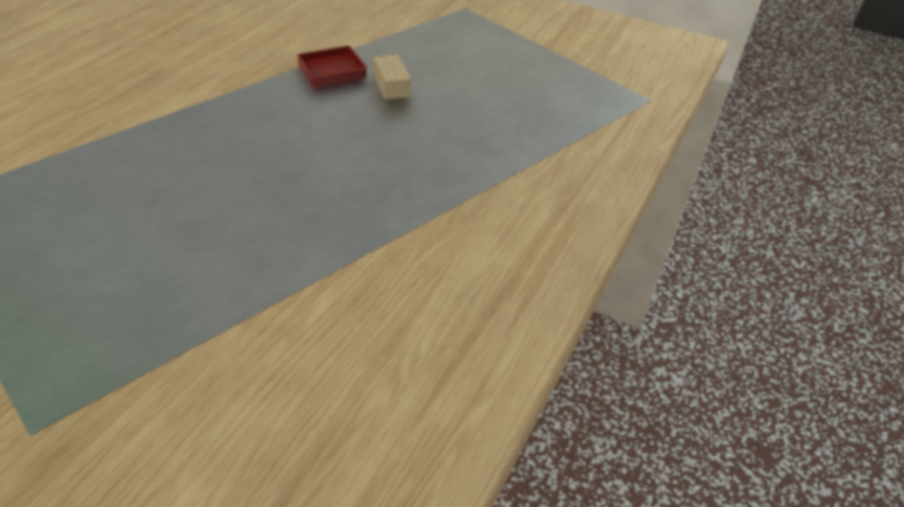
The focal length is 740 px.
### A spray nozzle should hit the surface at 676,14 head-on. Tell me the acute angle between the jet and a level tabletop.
0 degrees

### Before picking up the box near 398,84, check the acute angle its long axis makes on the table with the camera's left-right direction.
73 degrees

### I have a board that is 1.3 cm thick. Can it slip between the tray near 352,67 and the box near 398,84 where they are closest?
nope

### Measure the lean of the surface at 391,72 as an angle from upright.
89 degrees

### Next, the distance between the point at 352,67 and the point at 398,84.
8.2 cm

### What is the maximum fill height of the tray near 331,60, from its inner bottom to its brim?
1.0 cm

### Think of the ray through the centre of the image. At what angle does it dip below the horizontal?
42 degrees

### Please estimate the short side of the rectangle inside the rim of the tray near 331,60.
5.4 cm

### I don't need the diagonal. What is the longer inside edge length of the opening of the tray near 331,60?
6.0 cm

